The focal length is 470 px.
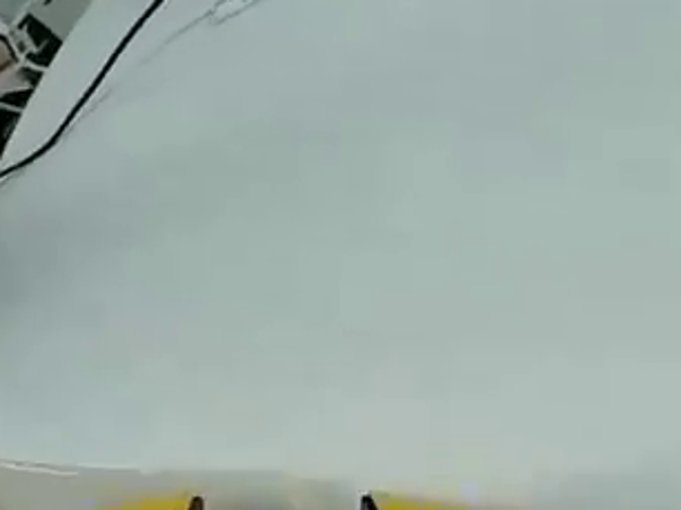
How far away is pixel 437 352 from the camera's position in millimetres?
157

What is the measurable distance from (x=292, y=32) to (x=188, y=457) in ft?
0.897

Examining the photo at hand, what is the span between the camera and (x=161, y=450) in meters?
0.187

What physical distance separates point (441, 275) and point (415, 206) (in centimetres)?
3.4

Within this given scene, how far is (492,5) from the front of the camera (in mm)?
225

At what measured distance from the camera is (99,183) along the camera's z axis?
1.105ft

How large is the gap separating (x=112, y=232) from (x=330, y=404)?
20.7cm

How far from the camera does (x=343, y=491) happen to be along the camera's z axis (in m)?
0.146

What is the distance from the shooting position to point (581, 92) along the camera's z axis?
17.7cm

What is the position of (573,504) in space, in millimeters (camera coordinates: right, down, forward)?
(72, 71, 113)

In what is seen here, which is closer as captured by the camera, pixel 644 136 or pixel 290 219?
pixel 644 136

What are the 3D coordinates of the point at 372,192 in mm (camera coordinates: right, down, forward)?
(14, -27, 203)

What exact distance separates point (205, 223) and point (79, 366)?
0.117 meters

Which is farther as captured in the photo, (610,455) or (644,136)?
(644,136)

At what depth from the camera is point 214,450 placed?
0.176 m

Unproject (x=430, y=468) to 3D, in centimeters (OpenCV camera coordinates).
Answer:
(3.1, 6.7, 13.8)

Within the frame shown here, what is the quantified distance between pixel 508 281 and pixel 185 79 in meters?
0.302

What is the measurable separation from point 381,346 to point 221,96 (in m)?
0.217

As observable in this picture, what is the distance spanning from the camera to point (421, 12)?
0.816 feet

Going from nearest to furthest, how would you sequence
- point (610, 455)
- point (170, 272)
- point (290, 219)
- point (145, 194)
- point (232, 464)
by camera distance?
point (610, 455), point (232, 464), point (290, 219), point (170, 272), point (145, 194)

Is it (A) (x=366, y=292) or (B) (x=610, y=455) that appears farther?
(A) (x=366, y=292)

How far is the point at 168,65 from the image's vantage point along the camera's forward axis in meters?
0.381

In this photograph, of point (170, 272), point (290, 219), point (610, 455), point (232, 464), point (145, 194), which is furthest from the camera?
point (145, 194)
